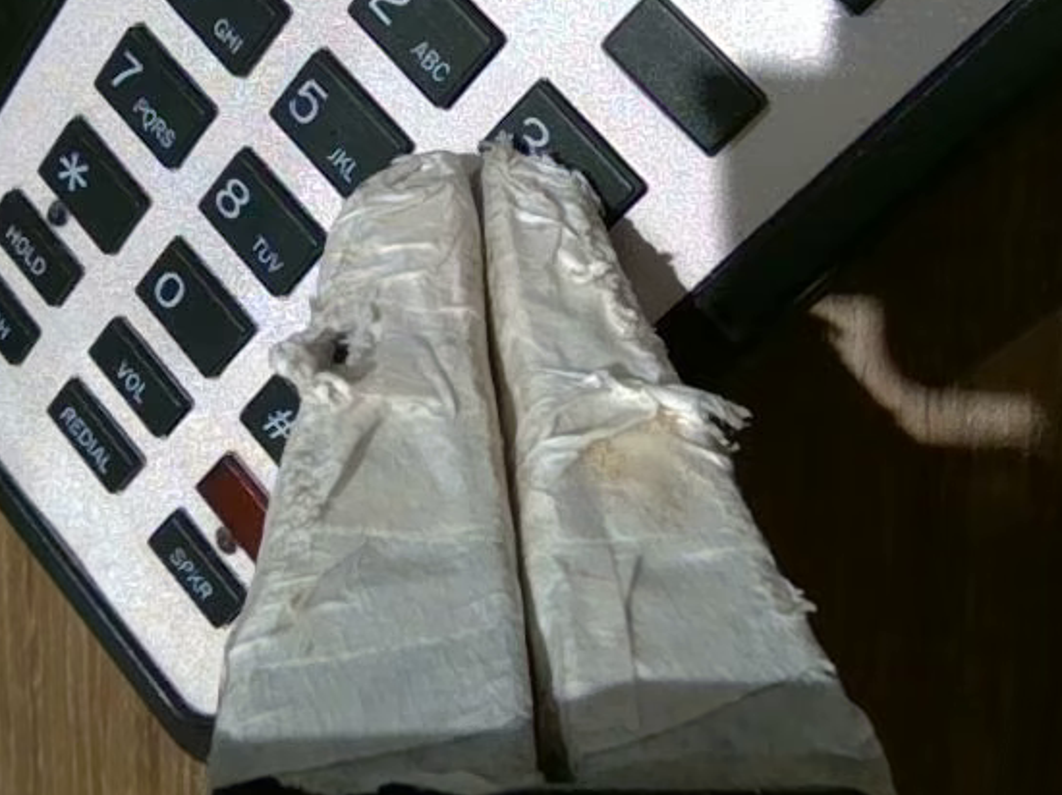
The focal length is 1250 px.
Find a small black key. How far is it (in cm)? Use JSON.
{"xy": [665, 54], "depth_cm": 12.6}
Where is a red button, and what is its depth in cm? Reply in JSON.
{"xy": [228, 489], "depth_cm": 16.6}
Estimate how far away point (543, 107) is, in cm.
13.2
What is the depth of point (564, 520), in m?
0.080
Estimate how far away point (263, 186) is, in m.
0.153
